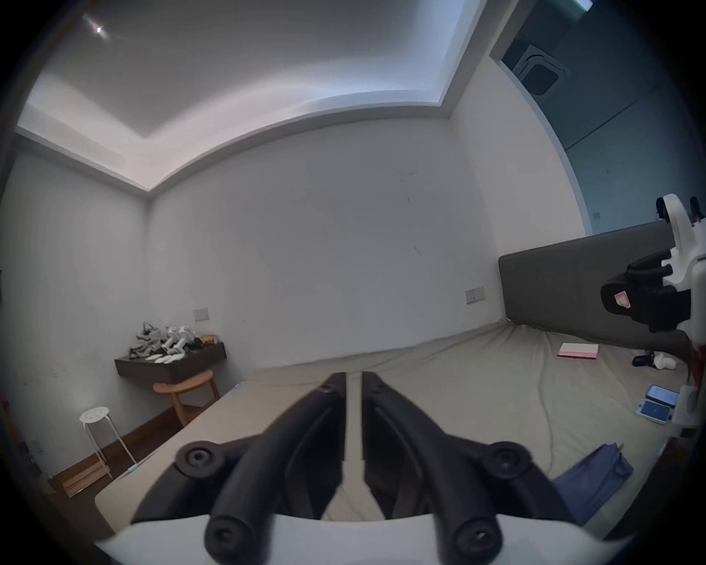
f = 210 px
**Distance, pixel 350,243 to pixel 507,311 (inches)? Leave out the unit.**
51.2

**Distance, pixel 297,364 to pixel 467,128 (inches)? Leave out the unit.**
91.3

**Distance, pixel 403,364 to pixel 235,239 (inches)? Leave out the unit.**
58.6

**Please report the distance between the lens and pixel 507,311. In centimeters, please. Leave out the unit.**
131.0

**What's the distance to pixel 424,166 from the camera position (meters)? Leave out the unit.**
1.419

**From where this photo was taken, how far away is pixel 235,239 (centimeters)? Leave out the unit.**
144.7

